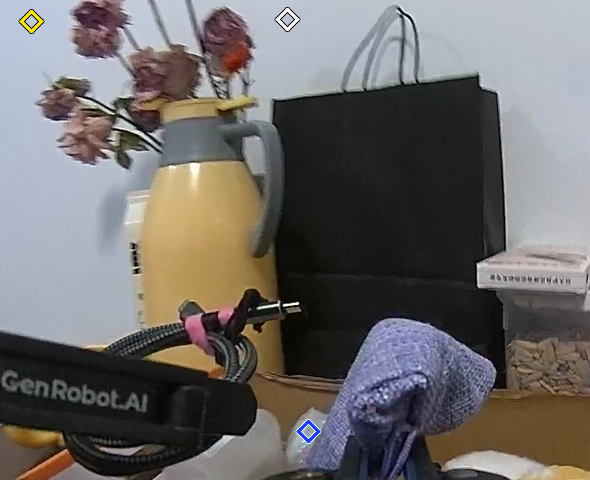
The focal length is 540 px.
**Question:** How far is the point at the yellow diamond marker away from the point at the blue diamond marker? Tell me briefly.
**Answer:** Approximately 111 centimeters.

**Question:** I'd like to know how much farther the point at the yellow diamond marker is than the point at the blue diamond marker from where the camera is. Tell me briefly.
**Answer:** I'd say 68 centimeters.

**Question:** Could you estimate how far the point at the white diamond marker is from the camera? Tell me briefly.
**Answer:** About 71 centimeters.

